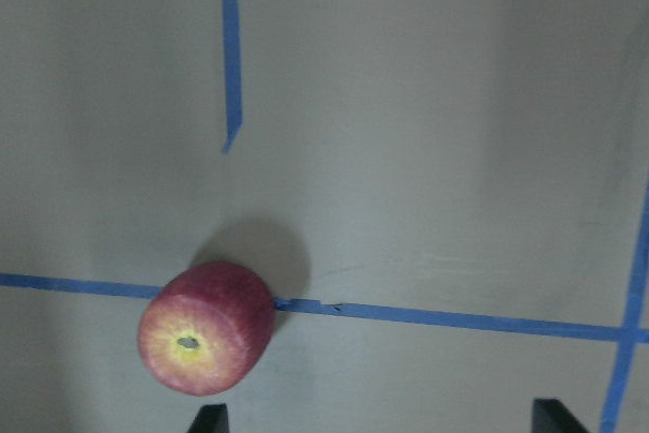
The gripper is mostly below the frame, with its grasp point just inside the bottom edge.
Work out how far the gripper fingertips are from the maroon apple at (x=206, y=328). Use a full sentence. Measured at the fingertips, my distance to the maroon apple at (x=206, y=328) is 14.4 cm.
